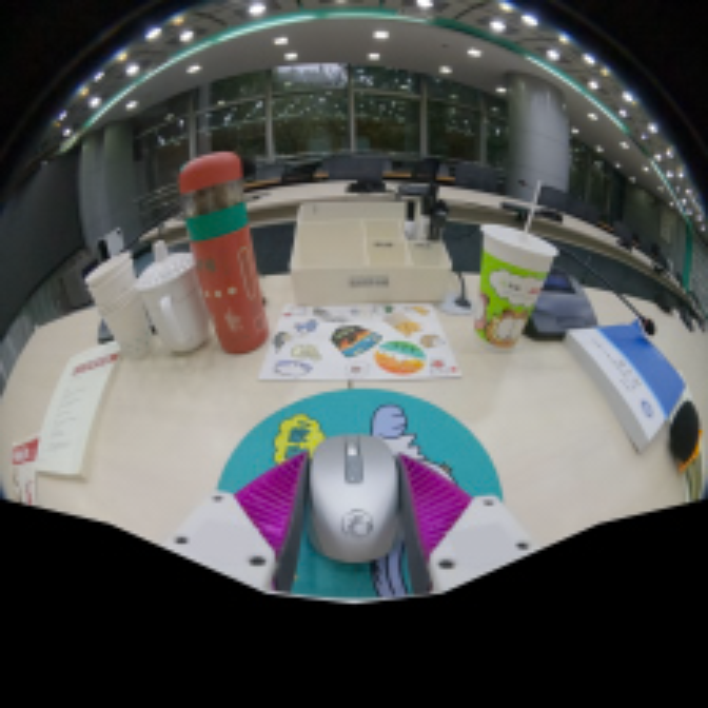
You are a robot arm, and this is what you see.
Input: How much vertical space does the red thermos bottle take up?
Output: Around 0.21 meters
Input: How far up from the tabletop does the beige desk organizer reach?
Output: Around 0.11 meters
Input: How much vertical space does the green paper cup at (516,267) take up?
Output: Around 0.14 meters
